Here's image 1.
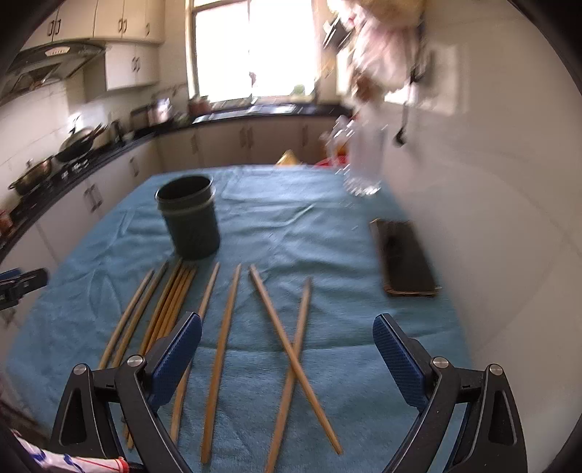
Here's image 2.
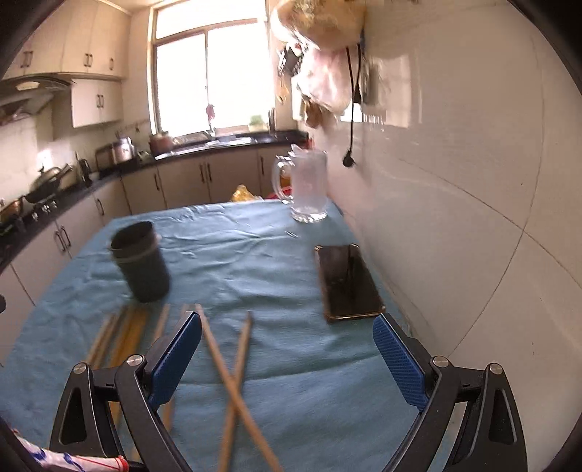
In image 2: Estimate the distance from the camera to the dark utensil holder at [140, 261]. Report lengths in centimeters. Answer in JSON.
{"estimate_cm": 25.7}
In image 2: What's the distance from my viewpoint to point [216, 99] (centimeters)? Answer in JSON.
{"estimate_cm": 163.5}
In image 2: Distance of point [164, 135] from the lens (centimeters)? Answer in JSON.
{"estimate_cm": 150.6}
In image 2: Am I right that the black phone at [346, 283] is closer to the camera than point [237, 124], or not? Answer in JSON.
{"estimate": true}
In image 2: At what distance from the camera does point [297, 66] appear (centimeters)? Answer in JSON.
{"estimate_cm": 120.8}
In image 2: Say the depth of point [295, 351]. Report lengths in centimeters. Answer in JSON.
{"estimate_cm": 23.0}
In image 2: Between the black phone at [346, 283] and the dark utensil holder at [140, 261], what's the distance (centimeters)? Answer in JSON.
{"estimate_cm": 29.0}
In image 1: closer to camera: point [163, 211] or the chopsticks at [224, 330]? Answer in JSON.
{"estimate": "chopsticks at [224, 330]"}
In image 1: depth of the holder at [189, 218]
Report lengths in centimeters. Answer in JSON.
{"estimate_cm": 26.1}
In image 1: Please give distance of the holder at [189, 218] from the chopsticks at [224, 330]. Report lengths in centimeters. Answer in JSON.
{"estimate_cm": 14.4}
